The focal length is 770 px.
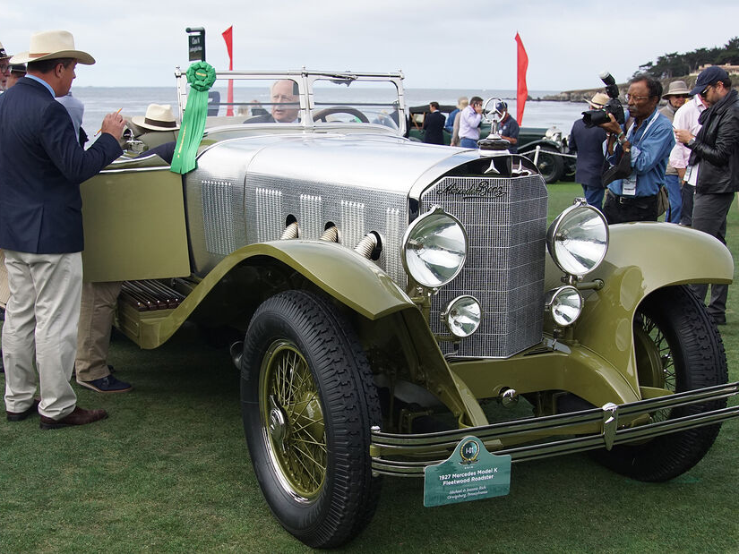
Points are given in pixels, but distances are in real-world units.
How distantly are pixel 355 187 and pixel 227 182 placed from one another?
114 cm

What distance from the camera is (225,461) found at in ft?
11.6

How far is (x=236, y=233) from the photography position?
414cm

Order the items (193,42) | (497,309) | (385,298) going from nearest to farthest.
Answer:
(385,298) < (497,309) < (193,42)

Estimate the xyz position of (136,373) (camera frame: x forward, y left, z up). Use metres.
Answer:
(4.81, 1.45, -0.60)

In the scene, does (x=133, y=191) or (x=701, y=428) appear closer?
(x=701, y=428)

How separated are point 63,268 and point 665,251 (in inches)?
110

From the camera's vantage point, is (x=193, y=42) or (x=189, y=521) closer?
(x=189, y=521)

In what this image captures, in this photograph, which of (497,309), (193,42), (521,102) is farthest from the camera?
(521,102)

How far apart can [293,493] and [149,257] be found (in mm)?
1827

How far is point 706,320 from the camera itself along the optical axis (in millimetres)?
3340

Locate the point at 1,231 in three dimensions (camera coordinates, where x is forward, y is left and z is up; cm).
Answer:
(364, 175, 22)

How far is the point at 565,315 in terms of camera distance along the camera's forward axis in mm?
3218

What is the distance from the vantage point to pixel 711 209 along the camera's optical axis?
5637mm

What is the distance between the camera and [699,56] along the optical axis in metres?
48.8

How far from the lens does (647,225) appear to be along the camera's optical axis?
361 centimetres

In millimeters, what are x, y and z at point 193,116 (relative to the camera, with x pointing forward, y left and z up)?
(4491, 1028, 935)

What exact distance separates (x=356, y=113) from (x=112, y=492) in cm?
295

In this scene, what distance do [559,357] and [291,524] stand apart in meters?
1.27

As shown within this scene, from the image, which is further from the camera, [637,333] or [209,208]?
[209,208]

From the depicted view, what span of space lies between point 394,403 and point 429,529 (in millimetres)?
541

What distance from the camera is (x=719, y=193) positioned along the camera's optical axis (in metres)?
5.58

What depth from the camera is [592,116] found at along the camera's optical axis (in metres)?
4.40
